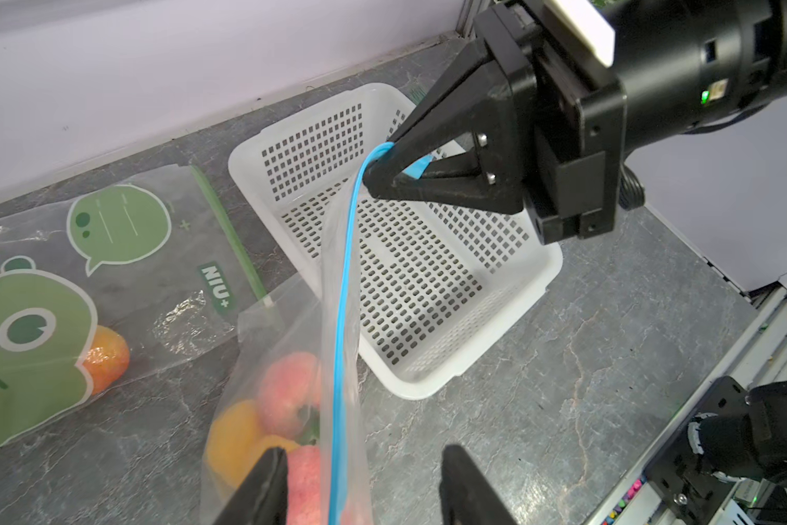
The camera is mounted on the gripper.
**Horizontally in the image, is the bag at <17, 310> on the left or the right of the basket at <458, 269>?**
Left

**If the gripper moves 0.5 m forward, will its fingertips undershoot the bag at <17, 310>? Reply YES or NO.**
NO

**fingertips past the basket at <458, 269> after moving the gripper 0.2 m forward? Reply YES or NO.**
NO

